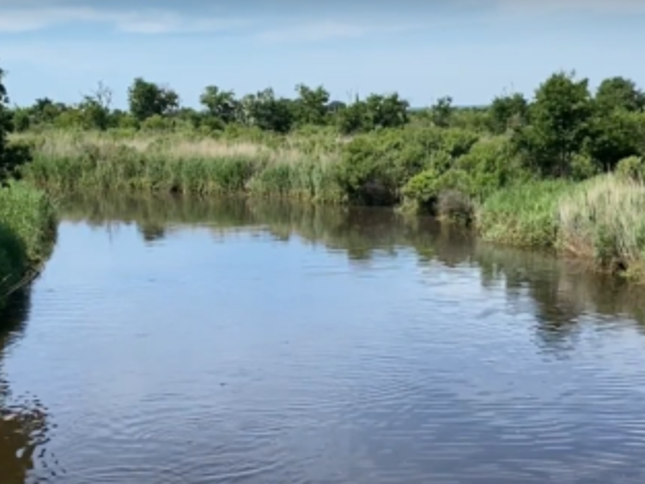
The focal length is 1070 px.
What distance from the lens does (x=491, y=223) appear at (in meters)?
27.8

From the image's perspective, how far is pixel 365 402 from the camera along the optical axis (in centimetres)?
1233

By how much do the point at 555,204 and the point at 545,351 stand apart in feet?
34.0

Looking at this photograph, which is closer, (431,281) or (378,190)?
(431,281)

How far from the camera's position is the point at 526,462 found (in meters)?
10.3

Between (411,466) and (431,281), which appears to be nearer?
(411,466)

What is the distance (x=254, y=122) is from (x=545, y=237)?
3793 cm

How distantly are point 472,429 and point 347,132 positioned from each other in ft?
140

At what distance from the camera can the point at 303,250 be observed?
26.2m

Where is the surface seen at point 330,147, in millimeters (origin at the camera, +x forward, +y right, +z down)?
(42053, 333, -3733)

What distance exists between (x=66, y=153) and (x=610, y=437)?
3790 cm

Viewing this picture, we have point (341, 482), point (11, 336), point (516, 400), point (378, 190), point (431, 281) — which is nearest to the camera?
point (341, 482)

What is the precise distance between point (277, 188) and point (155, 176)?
20.5 feet

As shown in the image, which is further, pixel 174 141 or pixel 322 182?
pixel 174 141

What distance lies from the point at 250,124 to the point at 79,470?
51.7m

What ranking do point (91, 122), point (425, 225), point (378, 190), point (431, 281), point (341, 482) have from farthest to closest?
point (91, 122) > point (378, 190) > point (425, 225) > point (431, 281) > point (341, 482)

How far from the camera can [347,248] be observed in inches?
1044

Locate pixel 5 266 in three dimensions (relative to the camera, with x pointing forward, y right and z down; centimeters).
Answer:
(1833, -534, 42)

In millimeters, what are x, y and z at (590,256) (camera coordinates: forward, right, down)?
(22368, 5686, 306)

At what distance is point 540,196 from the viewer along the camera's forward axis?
2644 cm

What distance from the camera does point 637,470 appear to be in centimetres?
1003

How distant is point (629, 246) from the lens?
20.6 m

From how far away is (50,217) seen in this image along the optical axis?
29.2 m
